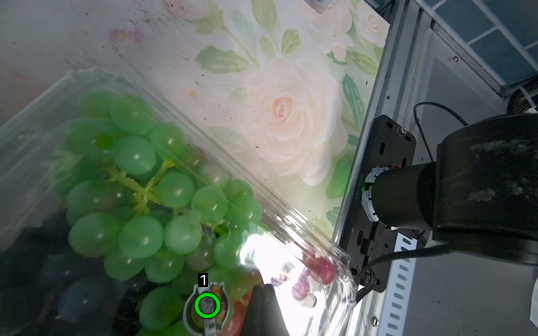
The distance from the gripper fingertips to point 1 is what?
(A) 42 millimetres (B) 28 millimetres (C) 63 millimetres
B
